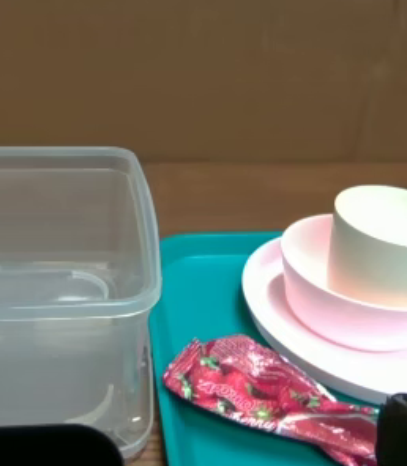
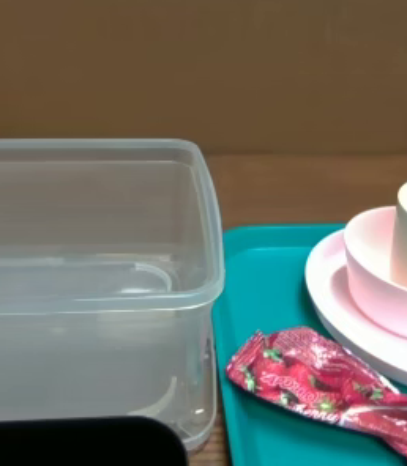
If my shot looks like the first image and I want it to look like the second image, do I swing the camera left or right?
Left.

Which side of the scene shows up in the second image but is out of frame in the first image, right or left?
Left.

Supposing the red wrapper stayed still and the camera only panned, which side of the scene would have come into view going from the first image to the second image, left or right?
Left.

